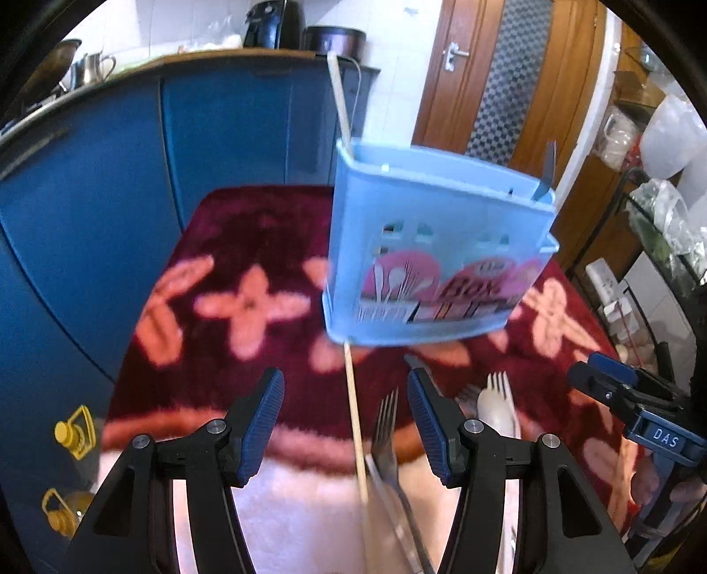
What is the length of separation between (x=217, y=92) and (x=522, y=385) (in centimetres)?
76.6

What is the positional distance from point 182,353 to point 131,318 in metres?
0.494

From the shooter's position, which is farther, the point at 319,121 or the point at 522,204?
the point at 319,121

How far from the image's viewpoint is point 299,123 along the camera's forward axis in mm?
809

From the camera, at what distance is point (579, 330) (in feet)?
0.871

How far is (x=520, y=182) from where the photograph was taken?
0.622ft

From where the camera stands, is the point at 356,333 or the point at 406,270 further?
the point at 356,333

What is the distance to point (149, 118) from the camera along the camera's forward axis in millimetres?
327

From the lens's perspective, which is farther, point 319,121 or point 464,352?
point 319,121

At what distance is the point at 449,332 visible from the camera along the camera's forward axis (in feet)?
0.743

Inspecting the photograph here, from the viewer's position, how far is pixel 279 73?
22.54 inches

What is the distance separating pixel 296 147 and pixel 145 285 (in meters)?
0.698

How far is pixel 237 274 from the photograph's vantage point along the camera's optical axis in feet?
0.831

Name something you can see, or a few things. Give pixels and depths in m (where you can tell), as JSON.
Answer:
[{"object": "chopstick", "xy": [340, 102]}, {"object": "white plastic fork", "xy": [499, 398], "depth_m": 0.172}, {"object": "light blue utensil box", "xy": [442, 247], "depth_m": 0.153}, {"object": "metal fork", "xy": [387, 424], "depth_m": 0.166}, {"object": "dark red flowered cloth", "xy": [248, 247], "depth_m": 0.282}]

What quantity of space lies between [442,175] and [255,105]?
684 millimetres

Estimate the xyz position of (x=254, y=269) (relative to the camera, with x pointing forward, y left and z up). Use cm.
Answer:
(26.2, 9.4, 3.3)

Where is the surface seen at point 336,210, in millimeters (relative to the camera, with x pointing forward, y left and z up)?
(168, 8, 58)

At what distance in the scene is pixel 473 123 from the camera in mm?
1086
